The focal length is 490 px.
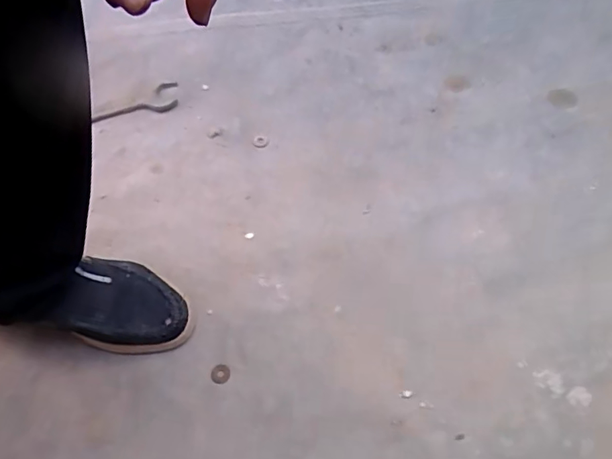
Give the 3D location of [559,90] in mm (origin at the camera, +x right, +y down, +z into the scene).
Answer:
(385, -212, 748)

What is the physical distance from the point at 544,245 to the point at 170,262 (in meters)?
0.476

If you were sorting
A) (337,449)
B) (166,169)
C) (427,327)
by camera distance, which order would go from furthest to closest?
1. (166,169)
2. (427,327)
3. (337,449)

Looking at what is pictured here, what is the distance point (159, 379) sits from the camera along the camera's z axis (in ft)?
1.795

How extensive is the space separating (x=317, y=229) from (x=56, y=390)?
0.351 metres

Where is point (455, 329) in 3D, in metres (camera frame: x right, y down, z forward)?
(0.177, 0.118, 0.581)

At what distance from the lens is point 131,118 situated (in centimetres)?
72.3

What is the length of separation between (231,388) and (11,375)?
0.789 feet

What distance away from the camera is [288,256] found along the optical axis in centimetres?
63.1

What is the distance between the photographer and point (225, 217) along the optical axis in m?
0.661

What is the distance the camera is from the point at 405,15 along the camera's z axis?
83.5 cm

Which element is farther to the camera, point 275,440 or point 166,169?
point 166,169

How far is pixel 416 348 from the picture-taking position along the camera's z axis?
572 millimetres

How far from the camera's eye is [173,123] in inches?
28.51

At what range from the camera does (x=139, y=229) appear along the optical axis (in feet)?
2.111

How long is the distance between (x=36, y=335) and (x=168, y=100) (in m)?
0.379

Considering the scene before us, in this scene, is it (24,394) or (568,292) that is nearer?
(24,394)

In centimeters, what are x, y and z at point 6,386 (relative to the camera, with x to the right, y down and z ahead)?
(-32.6, 17.0, 53.4)

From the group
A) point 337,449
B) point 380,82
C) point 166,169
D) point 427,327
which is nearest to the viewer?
point 337,449

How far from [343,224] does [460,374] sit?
0.752 feet

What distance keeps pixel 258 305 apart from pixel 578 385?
375 millimetres

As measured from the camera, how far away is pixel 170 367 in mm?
556

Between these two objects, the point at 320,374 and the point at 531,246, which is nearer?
the point at 320,374
